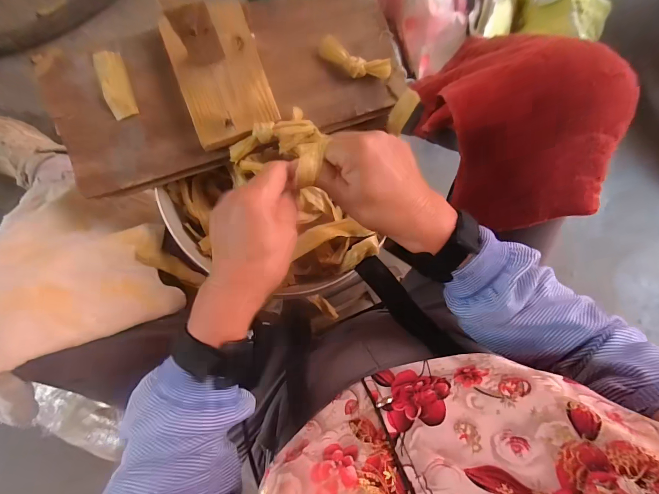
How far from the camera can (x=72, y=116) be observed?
0.36 m

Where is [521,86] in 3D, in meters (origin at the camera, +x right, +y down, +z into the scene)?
(0.187, -0.156, 0.314)

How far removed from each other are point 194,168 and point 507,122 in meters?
0.34

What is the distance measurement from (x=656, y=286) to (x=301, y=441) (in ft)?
2.95

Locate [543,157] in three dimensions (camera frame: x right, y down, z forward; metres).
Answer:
(0.209, -0.087, 0.315)

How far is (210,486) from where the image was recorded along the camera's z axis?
0.812 ft

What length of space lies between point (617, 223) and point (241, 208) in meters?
0.87

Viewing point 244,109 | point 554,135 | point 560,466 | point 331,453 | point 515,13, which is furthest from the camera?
point 515,13

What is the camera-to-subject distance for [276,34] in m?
0.39

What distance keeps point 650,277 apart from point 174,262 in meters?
0.98

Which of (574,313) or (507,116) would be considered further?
(507,116)

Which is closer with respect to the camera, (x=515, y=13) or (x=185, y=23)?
(x=185, y=23)

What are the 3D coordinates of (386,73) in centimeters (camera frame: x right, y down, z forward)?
(6.8, -20.6, 38.2)

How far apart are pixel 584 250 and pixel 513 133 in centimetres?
58.4

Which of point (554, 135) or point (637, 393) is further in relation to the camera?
point (554, 135)

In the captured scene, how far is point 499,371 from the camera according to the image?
221 mm

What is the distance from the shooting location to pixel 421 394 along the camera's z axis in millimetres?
236

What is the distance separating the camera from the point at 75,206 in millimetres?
425

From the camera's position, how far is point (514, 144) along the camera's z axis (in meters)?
0.33

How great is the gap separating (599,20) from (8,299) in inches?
41.63

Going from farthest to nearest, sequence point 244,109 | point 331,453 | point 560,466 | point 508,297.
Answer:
1. point 244,109
2. point 508,297
3. point 331,453
4. point 560,466

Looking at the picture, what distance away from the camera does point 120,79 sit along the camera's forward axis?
36.9 centimetres

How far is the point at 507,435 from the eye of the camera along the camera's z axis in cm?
18.5
